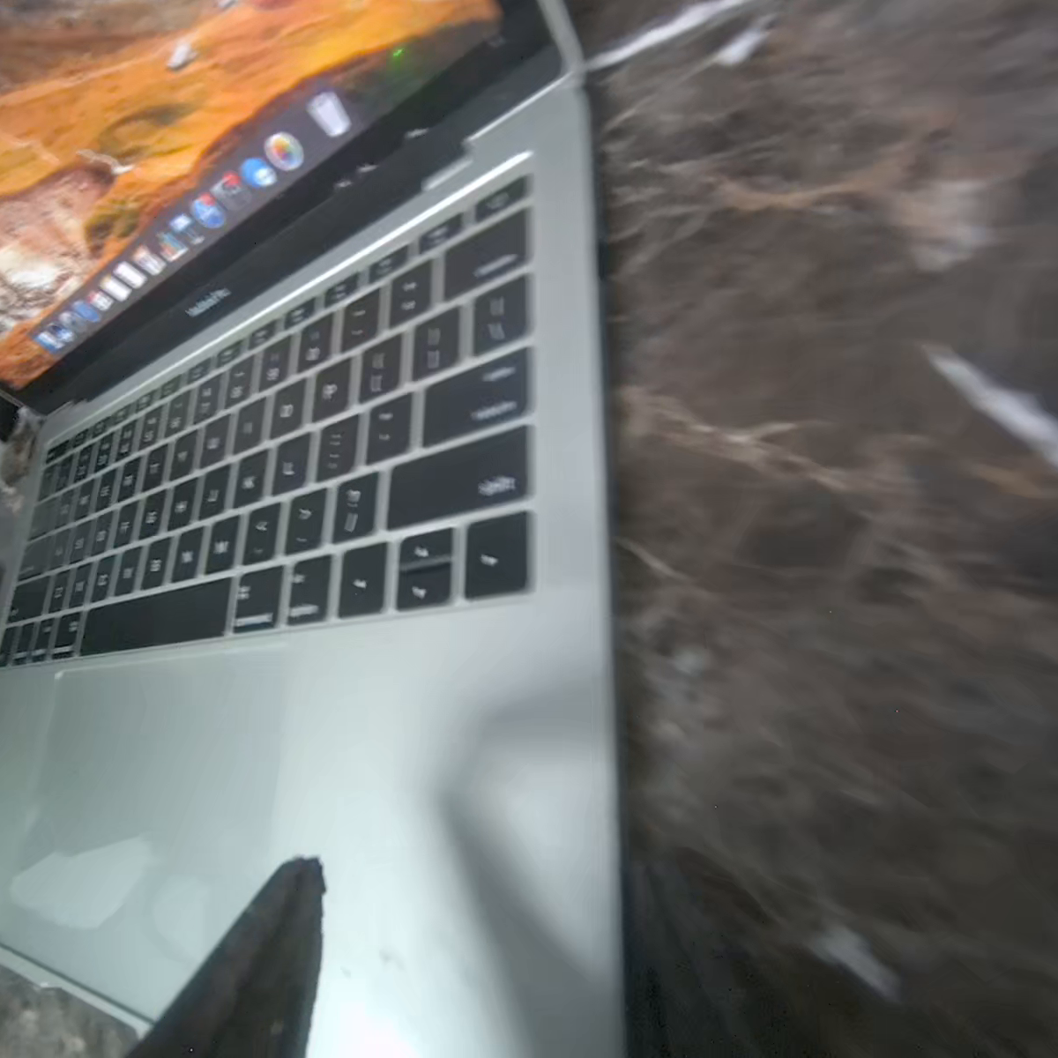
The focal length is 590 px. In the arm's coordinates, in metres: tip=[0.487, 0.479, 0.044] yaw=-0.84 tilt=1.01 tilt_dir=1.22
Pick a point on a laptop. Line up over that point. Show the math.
Laptop: pixel (234, 226)
Spot straight below the gripper: (525, 874)
Offset right in the image ≈ -0.088 m
Offset up in the image ≈ 0.174 m
Image right, in the arm's axes = (cos(yaw), sin(yaw)) = (cos(-0.84), sin(-0.84)) = (0.667, -0.745)
Image up, in the arm's axes = (-sin(yaw), cos(yaw)) = (0.745, 0.667)
Move = offset right × image right + offset up × image up = -0.088 × (0.667, -0.745) + 0.174 × (0.745, 0.667) = (0.071, 0.182) m
Goal = tip + move = (0.487, 0.479) + (0.071, 0.182) = (0.558, 0.661) m
Length of the move = √(0.071² + 0.182²) = 0.195 m
Lined up to begin with (within 0.02 m)? 0.195 ≥ 0.02, so no
